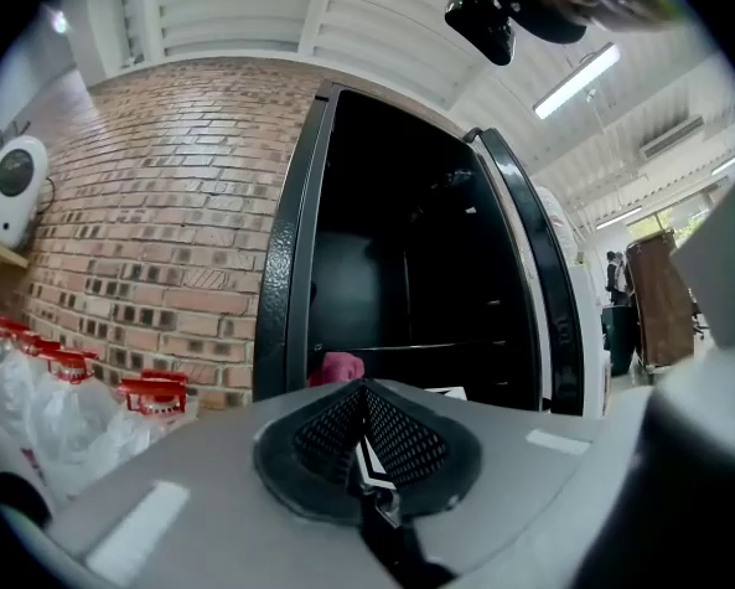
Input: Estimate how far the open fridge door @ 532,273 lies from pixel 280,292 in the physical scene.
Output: approximately 0.356 metres
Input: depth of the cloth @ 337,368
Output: approximately 0.242 metres
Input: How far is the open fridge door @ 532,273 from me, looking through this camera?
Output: approximately 0.249 metres
